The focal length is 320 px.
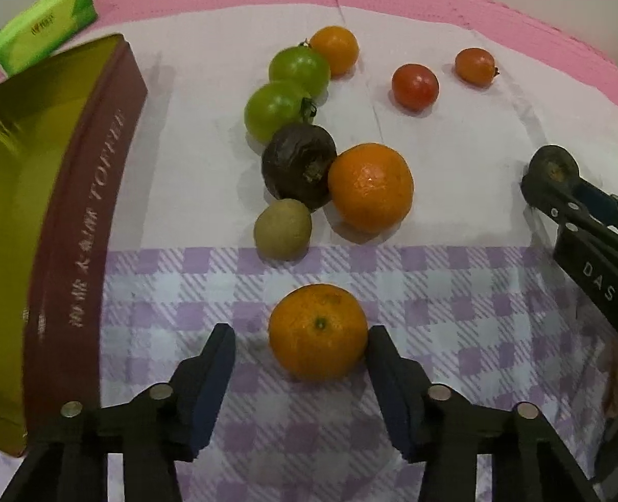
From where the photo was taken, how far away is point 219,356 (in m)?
0.097

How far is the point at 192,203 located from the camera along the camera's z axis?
148mm

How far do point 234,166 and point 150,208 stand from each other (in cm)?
4.9

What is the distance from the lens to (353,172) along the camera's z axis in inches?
4.75

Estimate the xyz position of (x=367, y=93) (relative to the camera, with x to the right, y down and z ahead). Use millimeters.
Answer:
(38, -101, 183)

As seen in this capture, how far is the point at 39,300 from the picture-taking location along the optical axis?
0.081 meters

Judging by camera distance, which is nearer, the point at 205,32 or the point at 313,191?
the point at 313,191

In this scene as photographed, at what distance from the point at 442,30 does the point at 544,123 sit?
0.132m

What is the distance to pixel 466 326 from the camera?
133 millimetres

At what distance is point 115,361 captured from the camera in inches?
4.64

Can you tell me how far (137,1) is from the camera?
0.239m

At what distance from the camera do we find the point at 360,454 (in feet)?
0.362

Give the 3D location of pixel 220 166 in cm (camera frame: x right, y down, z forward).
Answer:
(-4.6, -4.4, 15.6)

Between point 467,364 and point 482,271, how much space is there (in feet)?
0.156

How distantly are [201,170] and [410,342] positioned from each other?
0.436 feet

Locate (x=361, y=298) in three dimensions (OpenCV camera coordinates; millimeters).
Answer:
(23, 21, 135)

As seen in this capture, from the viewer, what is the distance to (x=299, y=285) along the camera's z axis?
13.6 centimetres

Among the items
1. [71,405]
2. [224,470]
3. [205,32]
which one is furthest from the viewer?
[205,32]

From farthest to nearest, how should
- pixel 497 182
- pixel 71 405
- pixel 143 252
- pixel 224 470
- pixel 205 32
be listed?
1. pixel 205 32
2. pixel 497 182
3. pixel 143 252
4. pixel 224 470
5. pixel 71 405

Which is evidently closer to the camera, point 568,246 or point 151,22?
point 568,246

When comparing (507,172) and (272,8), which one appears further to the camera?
(272,8)

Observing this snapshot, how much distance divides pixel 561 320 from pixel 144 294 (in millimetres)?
224
